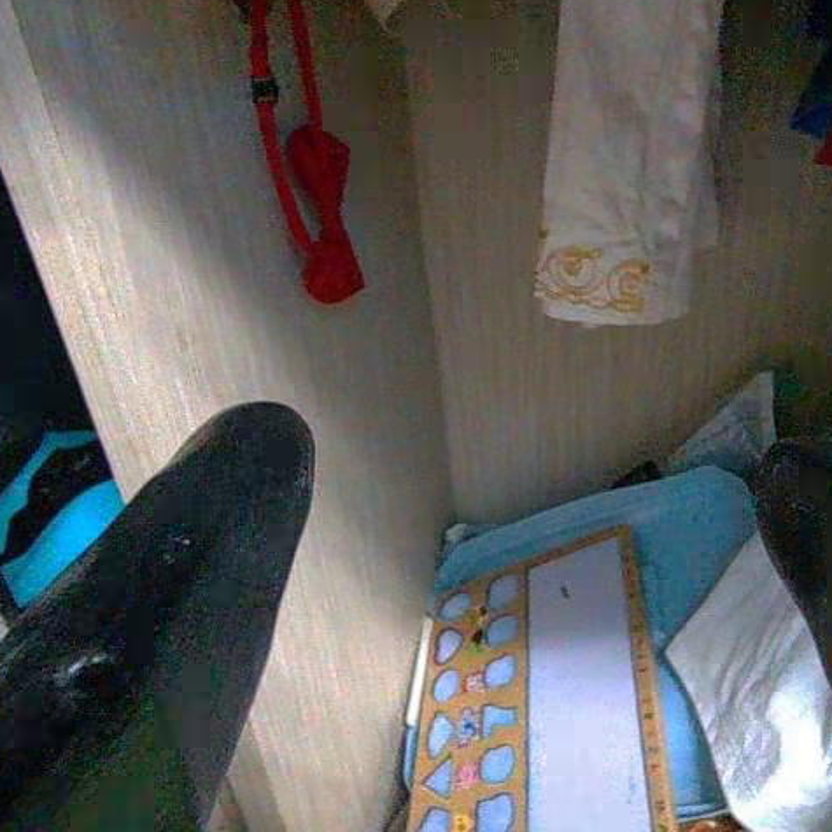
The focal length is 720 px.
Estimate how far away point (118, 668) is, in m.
0.056
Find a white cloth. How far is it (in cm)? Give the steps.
Position in the image: (627, 170)
Edges: (549, 154), (708, 159)
Size in pixels = √((708 − 549)² + (159 − 154)²) = 159 px
Physical size ≈ 8.3 cm
Distance = focal length × physical size ÷ size in pixels = 720 × 8.3 ÷ 159 = 37.6 cm
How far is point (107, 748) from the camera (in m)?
0.055
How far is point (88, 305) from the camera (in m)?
0.255
